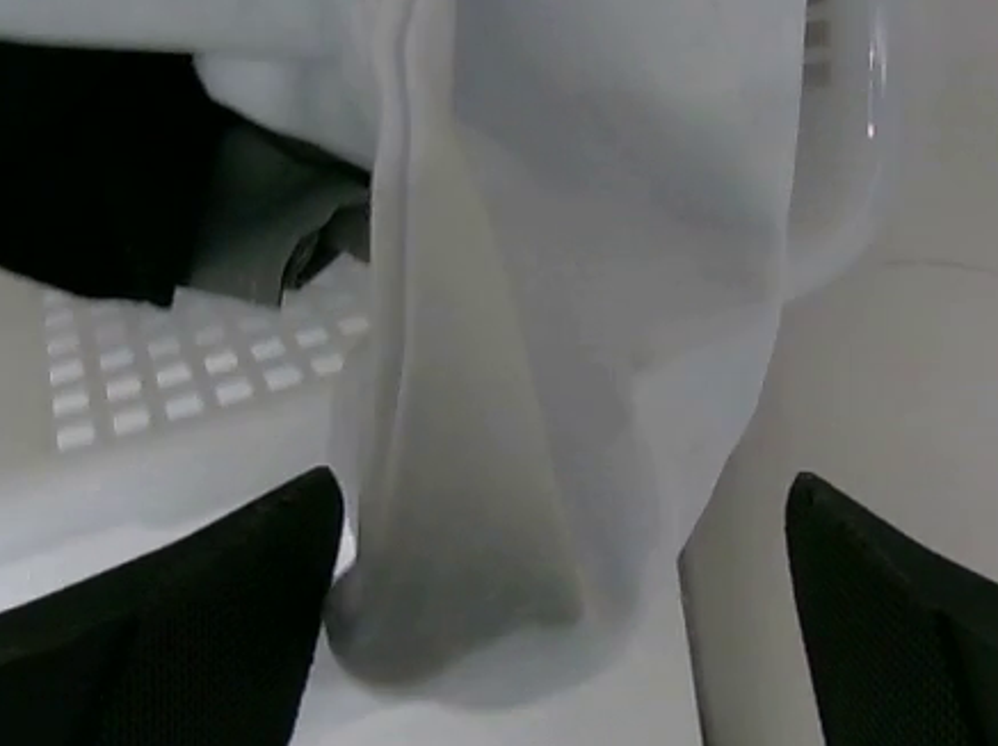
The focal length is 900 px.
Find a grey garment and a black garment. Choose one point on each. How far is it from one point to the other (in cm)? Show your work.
Grey garment: at (268, 213), depth ~ 22.1 cm
Black garment: at (51, 153), depth ~ 18.6 cm
Gap in the image plane ~ 3.3 cm
Depth gap = 22.1 - 18.6 = 3.5 cm
Straight-line distance = sqrt(gap in the image plane**2 + depth gap**2) = sqrt(3.3**2 + 3.5**2) = 4.8 cm
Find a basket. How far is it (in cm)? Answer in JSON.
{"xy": [97, 384], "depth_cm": 18.8}
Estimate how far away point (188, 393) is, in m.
0.186
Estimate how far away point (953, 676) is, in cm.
7.8
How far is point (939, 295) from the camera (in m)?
0.246
